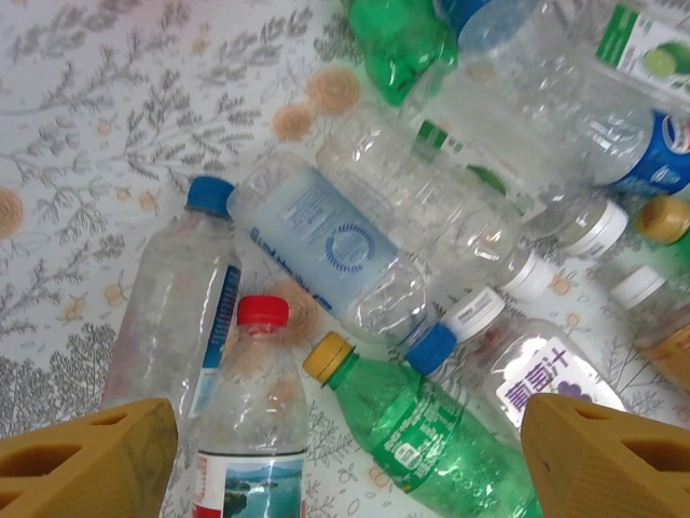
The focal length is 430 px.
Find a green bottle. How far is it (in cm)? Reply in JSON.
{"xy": [435, 450], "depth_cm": 22.3}
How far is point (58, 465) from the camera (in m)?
0.068
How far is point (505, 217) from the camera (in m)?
0.262
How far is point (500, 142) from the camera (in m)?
0.262
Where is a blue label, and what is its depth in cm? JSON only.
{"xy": [307, 227], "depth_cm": 25.0}
